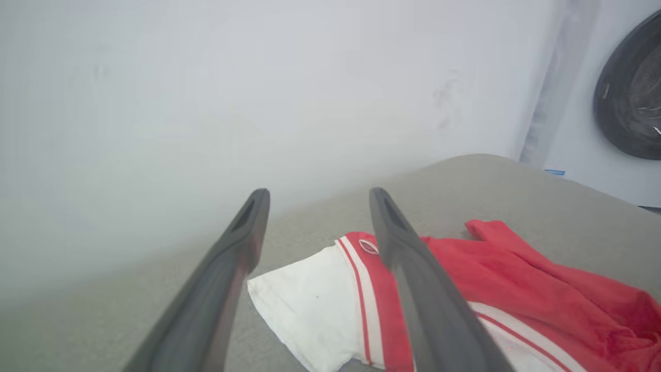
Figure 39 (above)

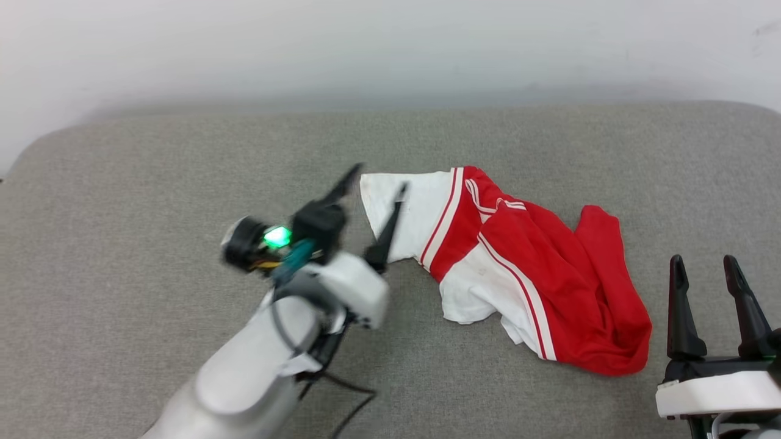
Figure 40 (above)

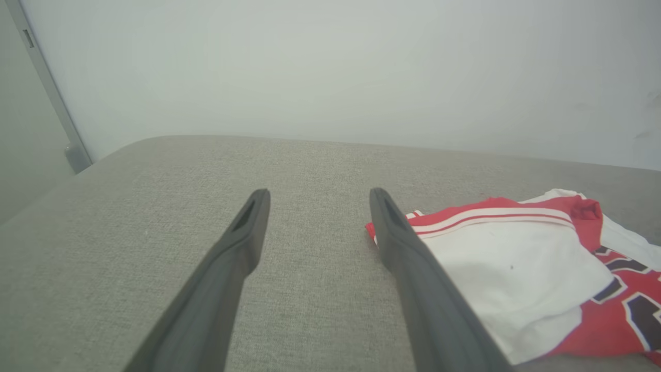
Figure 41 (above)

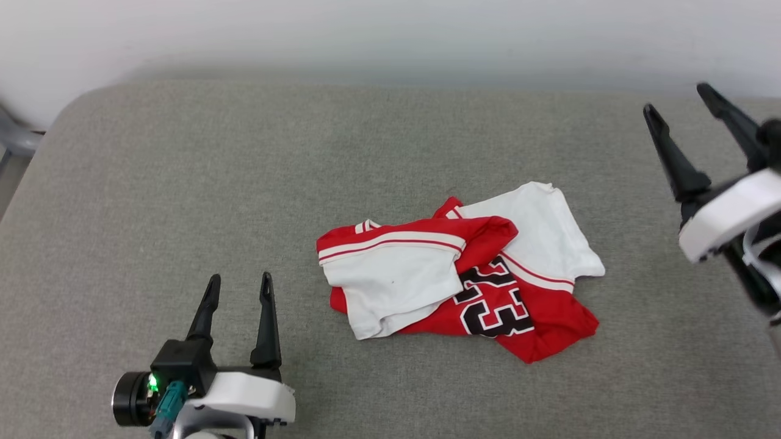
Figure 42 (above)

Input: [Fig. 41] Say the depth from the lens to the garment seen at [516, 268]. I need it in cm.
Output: 16.7
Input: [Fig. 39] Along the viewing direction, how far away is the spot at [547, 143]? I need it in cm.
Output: 93.7
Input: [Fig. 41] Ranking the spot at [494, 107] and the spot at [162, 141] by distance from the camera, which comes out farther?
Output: spot at [494, 107]
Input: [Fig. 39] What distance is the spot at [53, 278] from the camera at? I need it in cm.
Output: 44.7
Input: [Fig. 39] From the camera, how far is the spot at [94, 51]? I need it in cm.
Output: 35.3
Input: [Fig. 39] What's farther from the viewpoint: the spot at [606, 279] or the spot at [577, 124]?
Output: spot at [577, 124]
